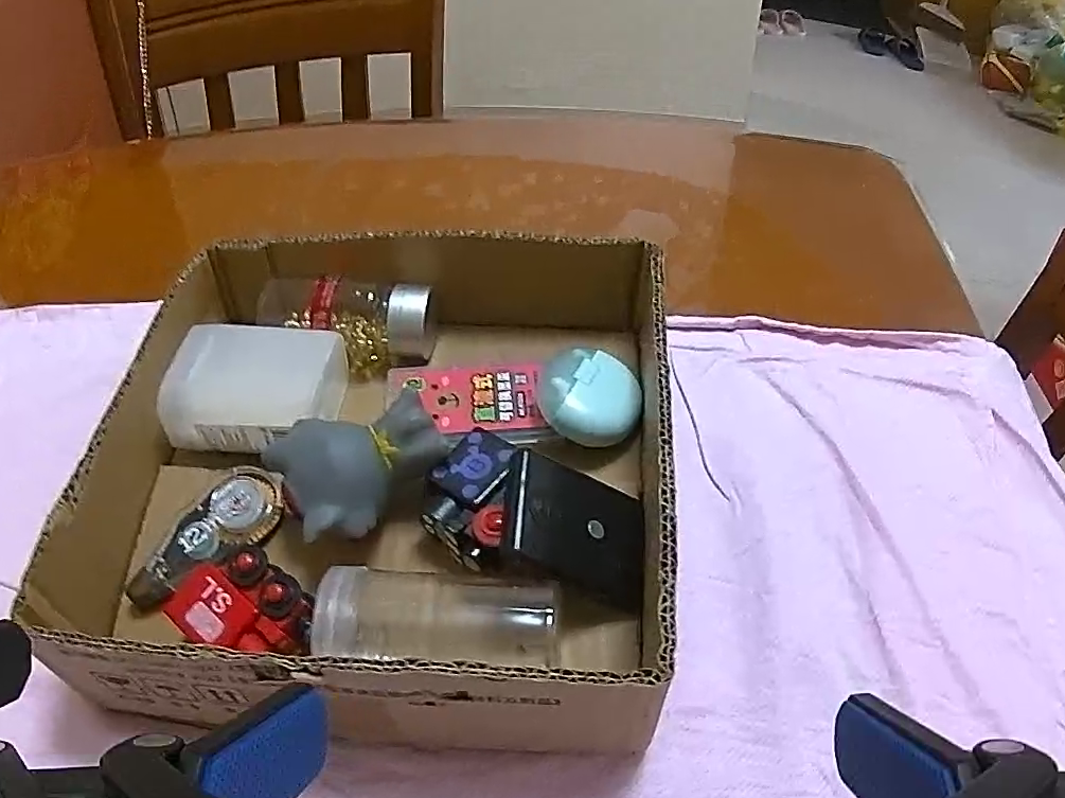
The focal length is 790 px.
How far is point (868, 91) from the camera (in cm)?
247.0
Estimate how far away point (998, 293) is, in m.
1.787
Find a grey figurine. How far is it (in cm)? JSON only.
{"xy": [336, 472], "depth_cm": 31.6}
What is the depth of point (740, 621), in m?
0.348
